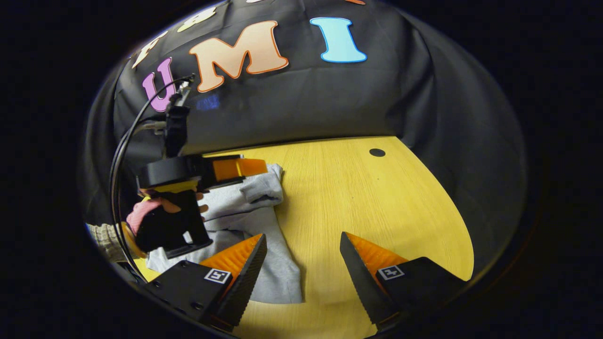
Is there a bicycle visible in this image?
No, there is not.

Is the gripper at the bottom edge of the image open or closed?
The gripper is open.

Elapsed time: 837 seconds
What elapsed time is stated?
The stated elapsed time is 837 seconds.

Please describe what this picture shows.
A wide-angle view shows an open gripper with black and orange jaws above a light wooden table, with a grey cloth item on the left near a second, hand-held gripper and colourful letters on a dark fabric backdrop.

What's the depth of the yellow wooden table located at (x=376, y=197) in this frame? Use a full sentence.
The distance between the lens and the yellow wooden table located at (x=376, y=197) is 319 millimeters.

